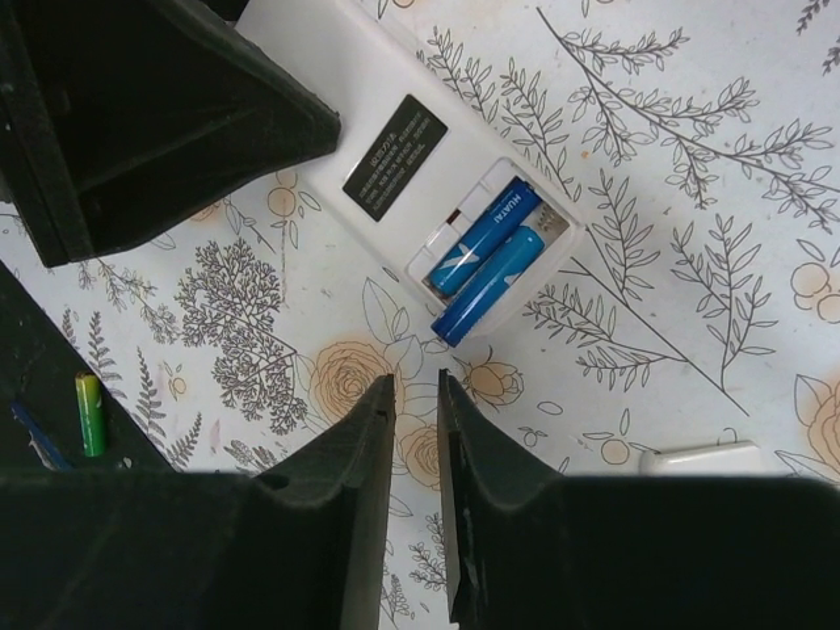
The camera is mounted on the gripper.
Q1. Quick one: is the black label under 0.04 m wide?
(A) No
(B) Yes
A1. B

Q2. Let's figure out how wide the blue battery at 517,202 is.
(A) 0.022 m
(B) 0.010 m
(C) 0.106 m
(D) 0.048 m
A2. B

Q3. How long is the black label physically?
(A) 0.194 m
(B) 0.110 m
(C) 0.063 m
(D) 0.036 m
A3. D

